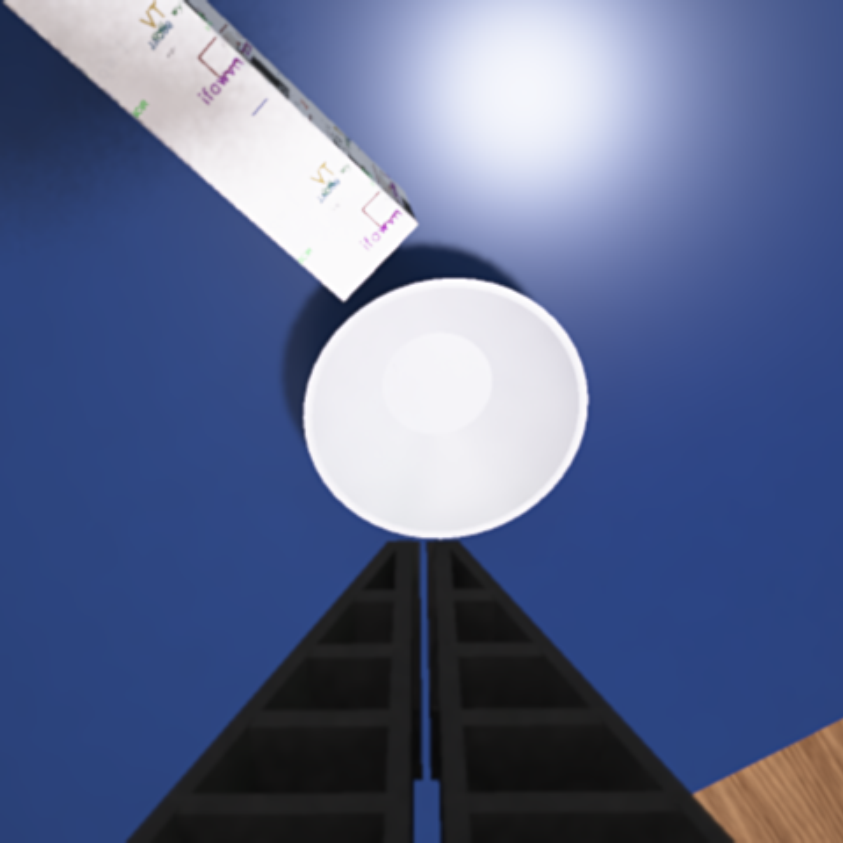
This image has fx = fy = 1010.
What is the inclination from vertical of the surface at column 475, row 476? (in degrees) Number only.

45

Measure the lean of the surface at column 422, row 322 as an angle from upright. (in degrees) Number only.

47

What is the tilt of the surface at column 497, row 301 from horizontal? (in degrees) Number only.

49

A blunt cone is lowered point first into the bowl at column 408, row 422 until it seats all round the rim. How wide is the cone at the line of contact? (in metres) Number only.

0.09

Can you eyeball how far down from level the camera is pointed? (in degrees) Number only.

64

